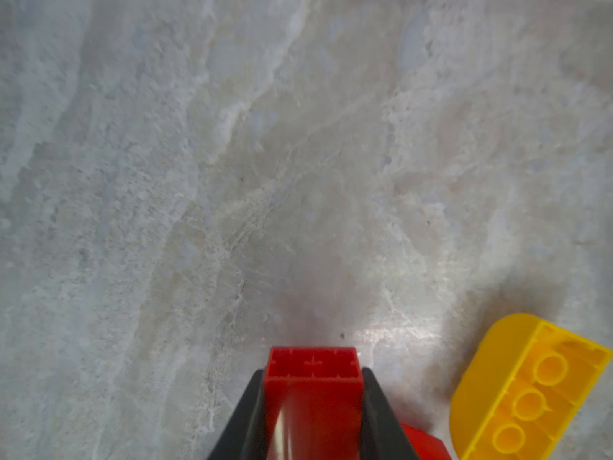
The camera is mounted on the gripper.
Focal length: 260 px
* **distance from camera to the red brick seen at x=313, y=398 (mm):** 80
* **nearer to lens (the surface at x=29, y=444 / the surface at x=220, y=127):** surface at x=220, y=127
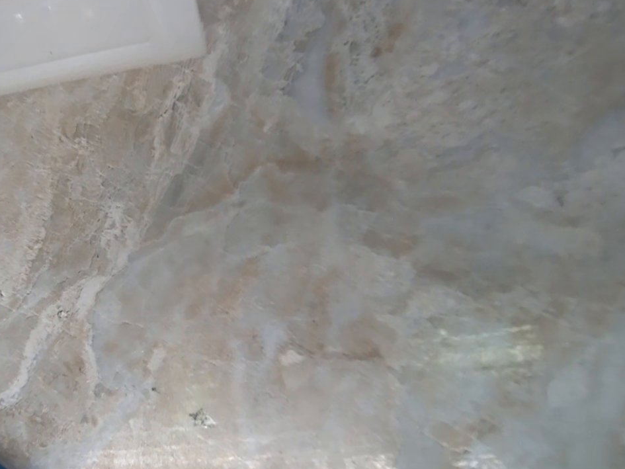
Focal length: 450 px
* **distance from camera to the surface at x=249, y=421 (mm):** 172
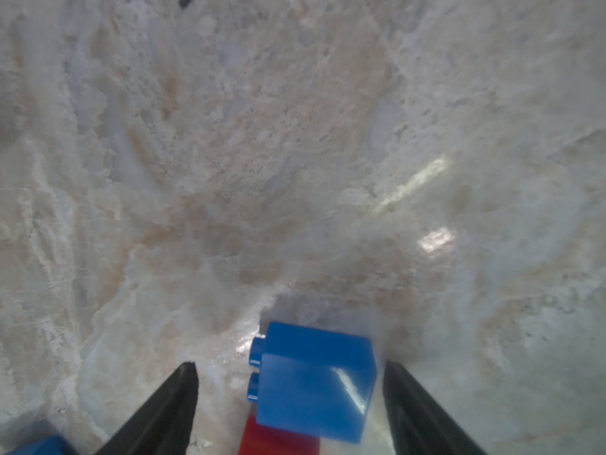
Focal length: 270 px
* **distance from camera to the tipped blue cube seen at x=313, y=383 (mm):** 89
